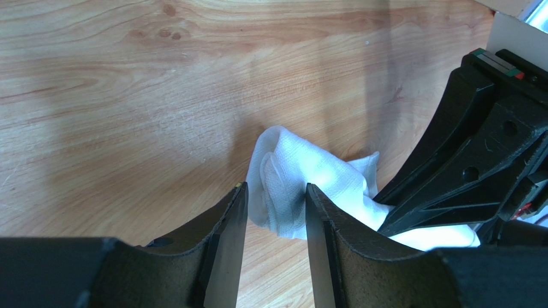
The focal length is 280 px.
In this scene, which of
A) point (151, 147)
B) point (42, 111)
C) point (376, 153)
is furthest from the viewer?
point (376, 153)

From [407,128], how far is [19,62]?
10.67 inches

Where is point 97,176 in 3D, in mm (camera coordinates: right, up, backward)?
(-78, -9, -120)

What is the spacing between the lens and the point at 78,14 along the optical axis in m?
0.11

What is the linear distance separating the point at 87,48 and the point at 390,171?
23.9cm

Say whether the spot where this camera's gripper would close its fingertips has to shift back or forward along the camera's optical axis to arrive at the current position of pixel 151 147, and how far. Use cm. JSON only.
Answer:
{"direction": "back", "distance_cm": 1.8}

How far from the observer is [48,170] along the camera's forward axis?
10.9 centimetres

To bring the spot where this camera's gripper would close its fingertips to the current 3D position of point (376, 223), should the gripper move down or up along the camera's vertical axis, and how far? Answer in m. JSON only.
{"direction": "down", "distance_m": 0.027}

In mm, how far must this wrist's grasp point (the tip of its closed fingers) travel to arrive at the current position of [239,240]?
45

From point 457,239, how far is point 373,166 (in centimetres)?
9.3

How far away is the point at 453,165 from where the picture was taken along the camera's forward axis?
162 millimetres

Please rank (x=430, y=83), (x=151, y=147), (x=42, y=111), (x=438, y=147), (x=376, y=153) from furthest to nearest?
(x=430, y=83) > (x=376, y=153) > (x=438, y=147) > (x=151, y=147) > (x=42, y=111)

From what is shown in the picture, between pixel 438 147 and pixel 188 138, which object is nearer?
pixel 188 138

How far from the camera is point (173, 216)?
0.466ft

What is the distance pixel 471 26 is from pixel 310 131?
10.48 inches

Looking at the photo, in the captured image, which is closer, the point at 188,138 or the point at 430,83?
the point at 188,138

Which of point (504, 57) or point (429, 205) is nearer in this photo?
point (504, 57)

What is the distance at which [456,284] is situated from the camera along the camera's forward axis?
3.0cm

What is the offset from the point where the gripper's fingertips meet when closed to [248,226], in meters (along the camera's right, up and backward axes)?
(-0.017, -0.024, -0.022)

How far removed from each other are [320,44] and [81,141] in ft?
0.48

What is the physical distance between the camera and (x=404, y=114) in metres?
0.26

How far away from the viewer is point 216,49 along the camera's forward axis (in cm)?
14.2

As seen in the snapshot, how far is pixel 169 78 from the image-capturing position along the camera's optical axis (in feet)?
0.43

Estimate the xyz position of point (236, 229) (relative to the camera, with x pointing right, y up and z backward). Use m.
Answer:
(-0.015, -0.027, -0.104)

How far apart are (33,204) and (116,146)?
0.04m

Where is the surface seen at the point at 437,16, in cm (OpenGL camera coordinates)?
(15.4, 13.6, -26.5)

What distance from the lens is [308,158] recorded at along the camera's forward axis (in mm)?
153
